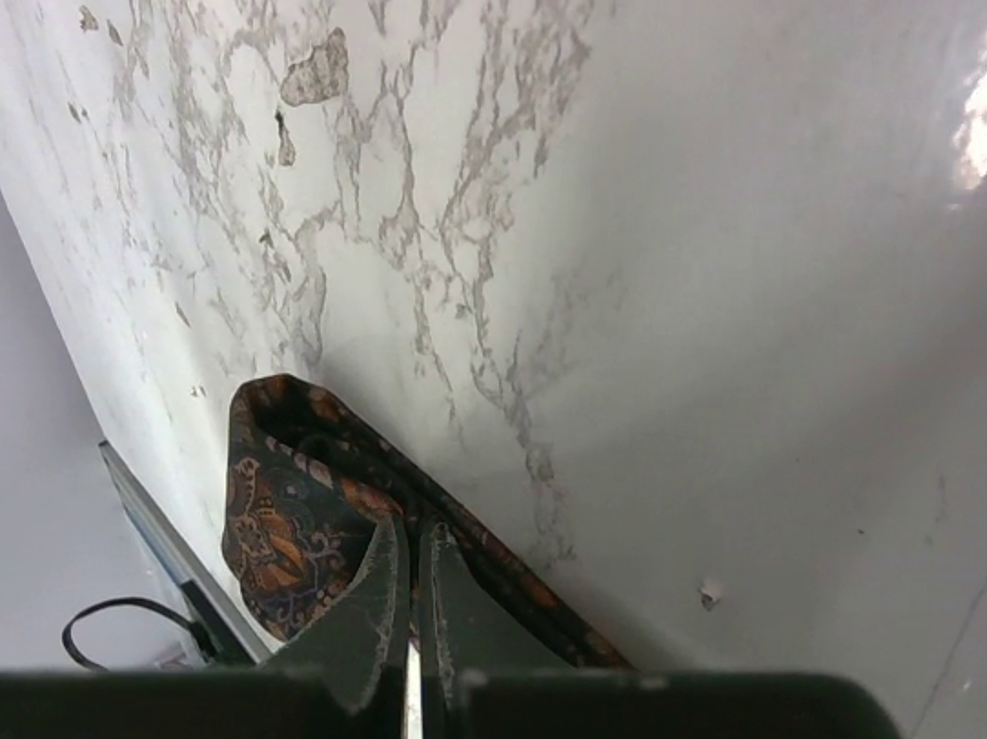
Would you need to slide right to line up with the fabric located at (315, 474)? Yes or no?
No
